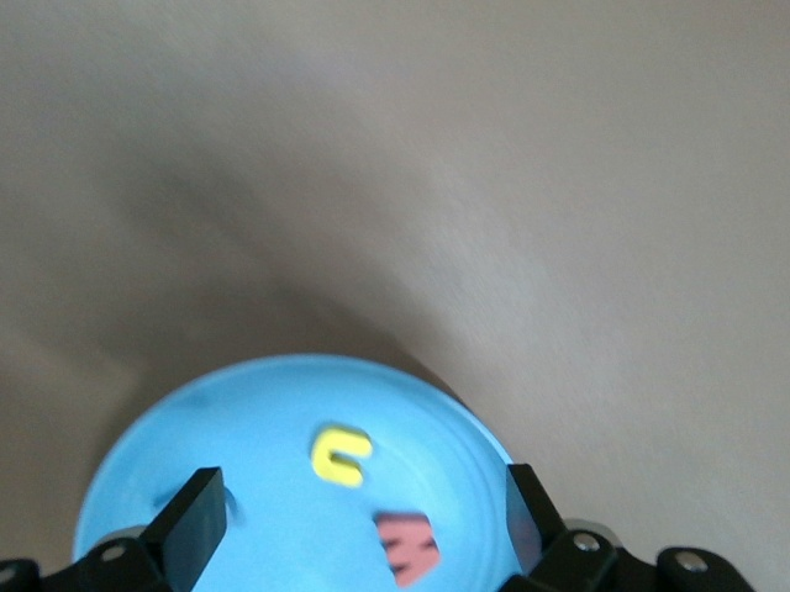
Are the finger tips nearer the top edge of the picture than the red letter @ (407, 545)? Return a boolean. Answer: True.
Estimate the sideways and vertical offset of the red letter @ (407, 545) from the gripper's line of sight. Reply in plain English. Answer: 0.016 meters right and 0.062 meters down to line up with the red letter @ (407, 545).
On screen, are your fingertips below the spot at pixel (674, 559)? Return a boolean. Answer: False.
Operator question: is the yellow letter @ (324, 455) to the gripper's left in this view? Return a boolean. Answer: True
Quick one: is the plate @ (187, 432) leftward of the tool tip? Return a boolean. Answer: True
